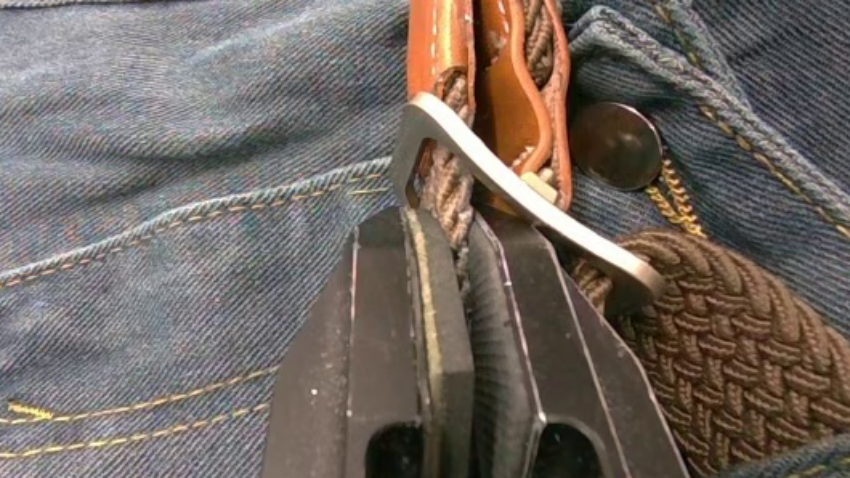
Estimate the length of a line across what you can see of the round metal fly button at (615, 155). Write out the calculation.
Physical size ≈ 1.3 cm
Edges: (615, 103), (615, 188)
Apparent size = 188 − 103 = 85 px
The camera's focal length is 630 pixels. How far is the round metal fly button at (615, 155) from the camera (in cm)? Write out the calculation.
Distance = focal length × physical size / apparent size = 630 × 1.3 / 85 = 9.6 cm
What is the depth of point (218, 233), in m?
0.13
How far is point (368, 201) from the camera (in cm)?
11.9
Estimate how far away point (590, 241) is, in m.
0.08
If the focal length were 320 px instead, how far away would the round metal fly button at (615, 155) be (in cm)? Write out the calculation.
Distance = focal length × physical size / apparent size = 320 × 1.3 / 85 = 4.9 cm
